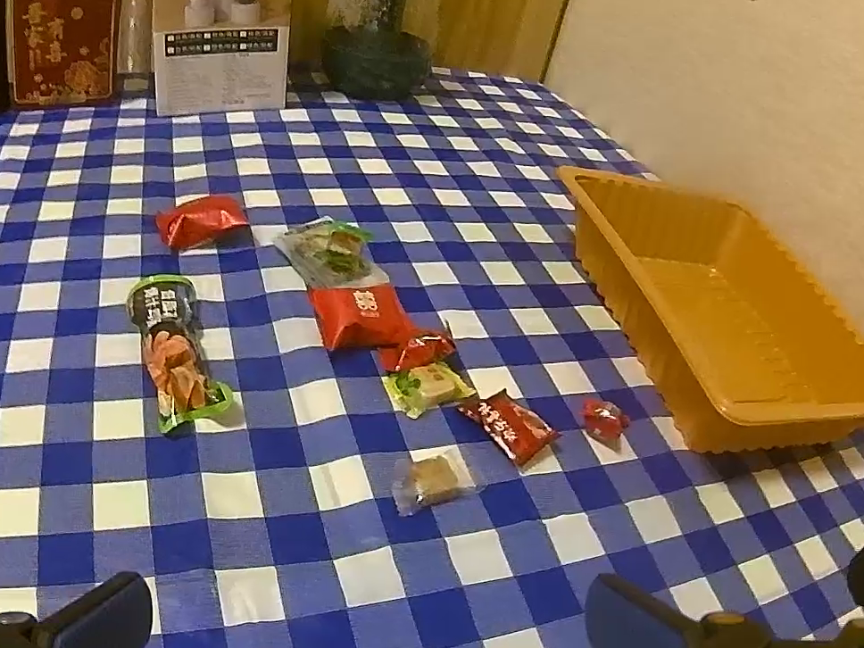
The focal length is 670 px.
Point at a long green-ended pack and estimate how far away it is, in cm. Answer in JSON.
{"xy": [176, 354], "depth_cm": 34.5}
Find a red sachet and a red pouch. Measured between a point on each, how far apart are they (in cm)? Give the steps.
Red sachet: pixel (509, 424), depth: about 36.0 cm
Red pouch: pixel (358, 315), depth: about 38.7 cm
Gap across the image: about 10.4 cm
Depth gap = 38.7 - 36.0 = 2.7 cm
Total distance = sqrt(gap across the image^2 + depth gap^2) = sqrt(10.4^2 + 2.7^2) = 10.7 cm
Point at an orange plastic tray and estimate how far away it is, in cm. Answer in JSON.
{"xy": [834, 411], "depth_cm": 33.6}
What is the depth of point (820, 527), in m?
0.356
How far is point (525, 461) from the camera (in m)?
0.352
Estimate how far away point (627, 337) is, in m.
0.448
